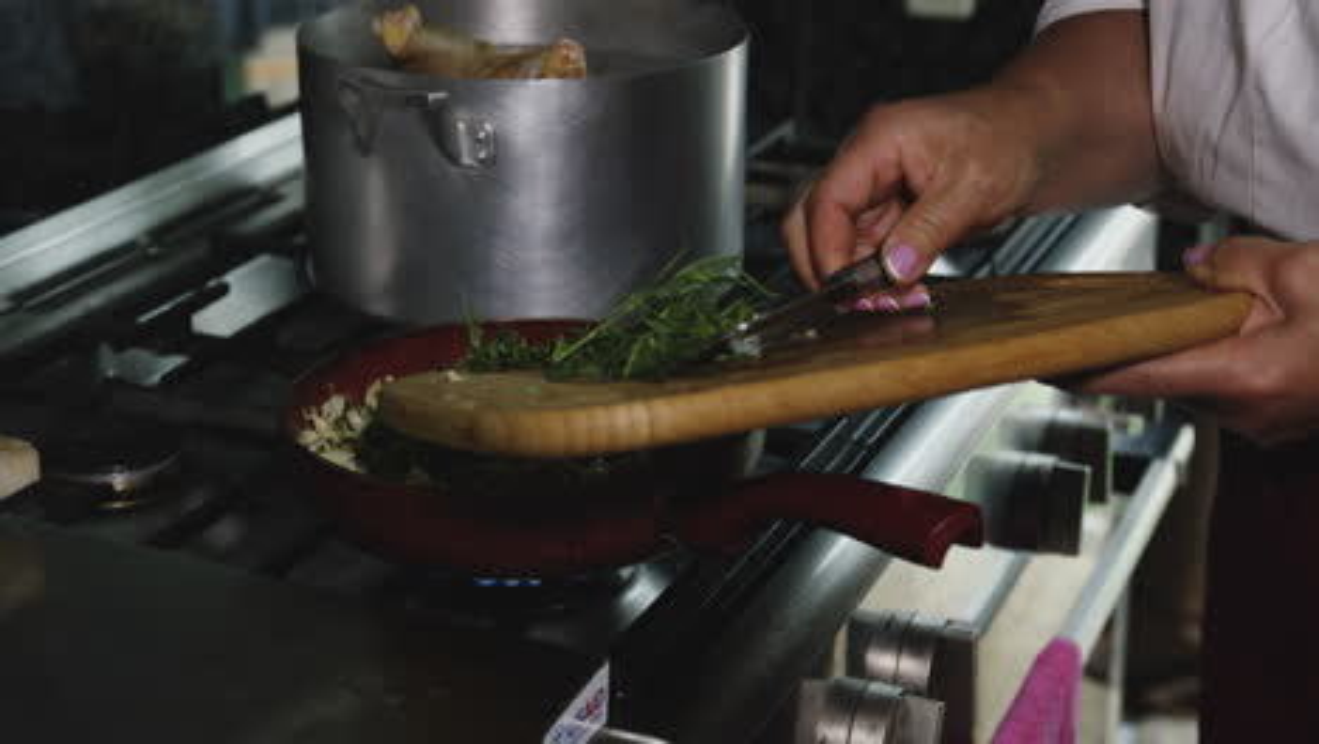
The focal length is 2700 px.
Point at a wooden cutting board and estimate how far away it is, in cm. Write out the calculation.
Pixel: (830, 367)
Edge pixels: (398, 426), (1244, 300)
Apparent size = √((1244 - 398)² + (426 - 300)²) = 855 px
Physical size ≈ 44.1 cm
Depth = focal length × physical size / apparent size = 2700 × 44.1 / 855 = 139.3 cm
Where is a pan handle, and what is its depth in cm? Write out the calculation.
Pixel: (841, 514)
Edge pixels: (686, 508), (982, 522)
Apparent size = √((982 - 686)² + (522 - 508)²) = 296 px
Physical size ≈ 15.9 cm
Depth = focal length × physical size / apparent size = 2700 × 15.9 / 296 = 145.0 cm
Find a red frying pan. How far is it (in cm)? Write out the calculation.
Pixel: (601, 503)
Edge pixels: (297, 457), (979, 536)
Apparent size = √((979 - 297)² + (536 - 457)²) = 687 px
Physical size ≈ 37.3 cm
Depth = focal length × physical size / apparent size = 2700 × 37.3 / 687 = 146.6 cm
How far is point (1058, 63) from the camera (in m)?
1.939
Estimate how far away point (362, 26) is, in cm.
196.2
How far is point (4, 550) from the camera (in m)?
1.459
